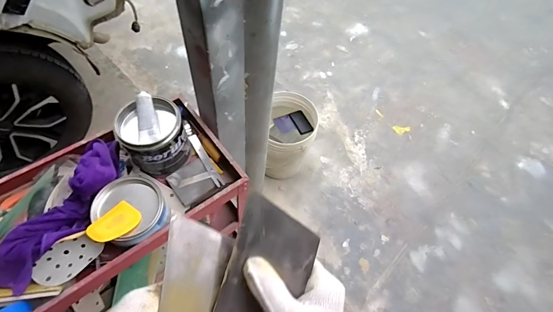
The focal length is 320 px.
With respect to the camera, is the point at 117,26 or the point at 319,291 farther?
the point at 117,26

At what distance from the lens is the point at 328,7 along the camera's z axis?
7.965 ft

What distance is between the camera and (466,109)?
1.91 m

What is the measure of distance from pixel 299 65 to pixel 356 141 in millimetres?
653

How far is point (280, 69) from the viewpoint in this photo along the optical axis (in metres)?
2.04

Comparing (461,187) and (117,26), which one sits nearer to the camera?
(461,187)

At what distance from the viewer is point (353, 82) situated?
2014 mm

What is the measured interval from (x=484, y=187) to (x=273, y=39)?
153.4 cm

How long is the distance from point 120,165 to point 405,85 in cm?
191.6

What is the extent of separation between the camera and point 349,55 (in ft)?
6.90

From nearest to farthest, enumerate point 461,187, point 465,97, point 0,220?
point 0,220 → point 461,187 → point 465,97

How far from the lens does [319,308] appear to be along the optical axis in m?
0.26

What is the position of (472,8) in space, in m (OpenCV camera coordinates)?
(1.296, -0.972, 2.092)

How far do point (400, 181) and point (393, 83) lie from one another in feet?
2.62

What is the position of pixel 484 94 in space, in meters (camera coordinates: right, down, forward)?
(1.257, -0.372, 1.912)

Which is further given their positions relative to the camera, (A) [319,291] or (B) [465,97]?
(B) [465,97]

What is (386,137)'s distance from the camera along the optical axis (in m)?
1.81

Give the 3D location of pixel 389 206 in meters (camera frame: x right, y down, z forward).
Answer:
(0.560, 0.249, 1.575)

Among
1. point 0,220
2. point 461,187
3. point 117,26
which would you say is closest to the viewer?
point 0,220

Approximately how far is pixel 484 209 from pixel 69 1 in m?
2.08

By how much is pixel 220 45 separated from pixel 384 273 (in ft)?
4.10

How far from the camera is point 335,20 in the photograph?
2.34 m

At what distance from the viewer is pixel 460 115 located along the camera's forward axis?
1908 millimetres
